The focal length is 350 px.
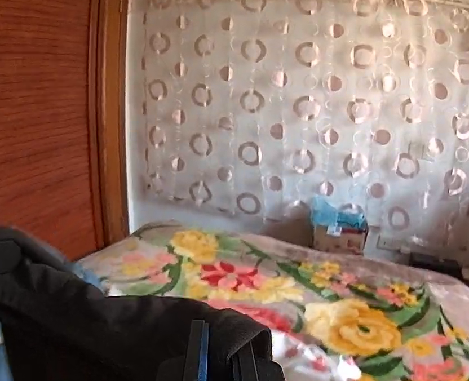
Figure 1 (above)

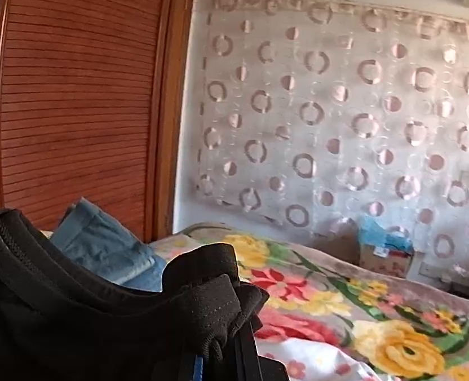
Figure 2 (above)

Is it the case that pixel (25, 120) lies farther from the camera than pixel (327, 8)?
no

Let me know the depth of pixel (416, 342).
about 3.0 ft

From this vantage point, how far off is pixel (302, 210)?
about 6.9 ft

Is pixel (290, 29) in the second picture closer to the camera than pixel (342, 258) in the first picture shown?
no

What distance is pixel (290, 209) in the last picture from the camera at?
about 7.0 ft

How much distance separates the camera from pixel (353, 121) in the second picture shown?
about 6.3 ft

